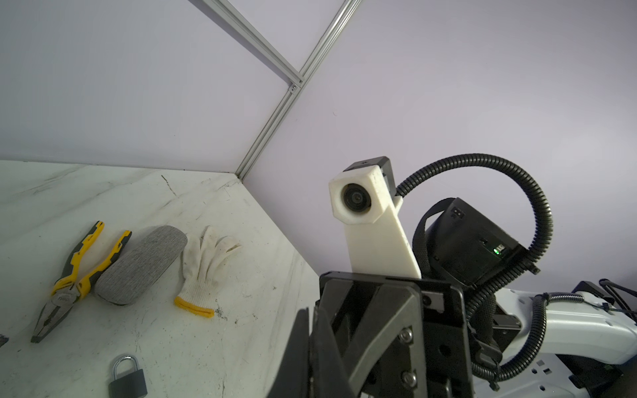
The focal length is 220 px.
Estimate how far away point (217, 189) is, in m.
0.681
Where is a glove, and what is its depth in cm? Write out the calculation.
Position in the image: (204, 271)
Edges: (182, 262), (224, 278)
Size in the image = sqrt((224 - 182)**2 + (278 - 262)**2) = 45 px
Physical size ~ 8.4 cm
Depth = focal length * physical size / size in the image = 220 * 8.4 / 45 = 41.1 cm
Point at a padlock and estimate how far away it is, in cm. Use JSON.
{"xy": [127, 384], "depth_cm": 26.2}
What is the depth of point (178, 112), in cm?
53.9
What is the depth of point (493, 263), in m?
0.184
